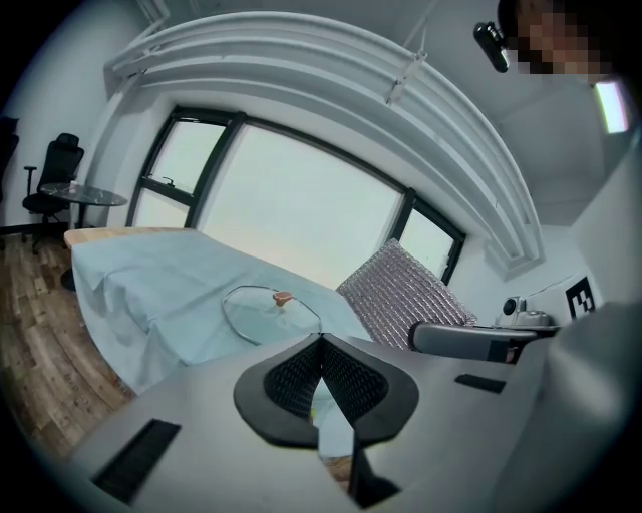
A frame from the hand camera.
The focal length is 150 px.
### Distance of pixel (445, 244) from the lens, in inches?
54.1 inches

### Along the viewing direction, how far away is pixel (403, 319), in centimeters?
12.3 centimeters

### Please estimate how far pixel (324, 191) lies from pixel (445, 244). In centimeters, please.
139.7 centimeters

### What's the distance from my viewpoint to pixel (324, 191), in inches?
47.7 inches

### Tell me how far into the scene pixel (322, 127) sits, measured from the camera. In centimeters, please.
92.7 centimeters

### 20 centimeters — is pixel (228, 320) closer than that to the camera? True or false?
false

